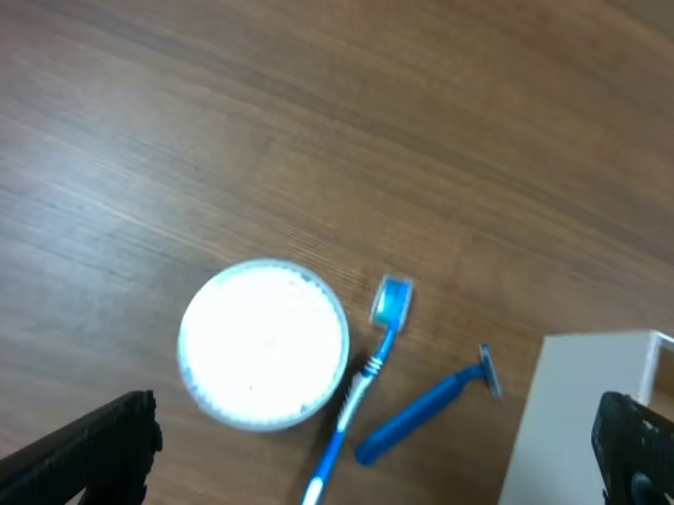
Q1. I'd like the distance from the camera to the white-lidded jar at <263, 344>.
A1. 9.0 in

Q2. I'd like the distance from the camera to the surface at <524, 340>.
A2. 13.1 in

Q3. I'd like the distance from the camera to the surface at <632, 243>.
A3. 14.4 in

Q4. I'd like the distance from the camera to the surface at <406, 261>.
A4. 13.0 in

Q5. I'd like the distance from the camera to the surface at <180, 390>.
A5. 11.4 in

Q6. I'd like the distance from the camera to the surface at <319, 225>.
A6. 12.8 in

